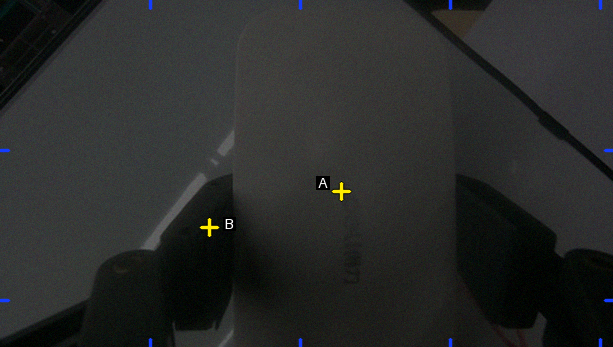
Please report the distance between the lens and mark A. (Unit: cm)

Roughly 8.7 centimetres from the viewpoint.

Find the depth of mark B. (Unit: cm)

I'd estimate 7.2 centimetres.

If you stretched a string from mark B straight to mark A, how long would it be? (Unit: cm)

approx 3.5 centimetres

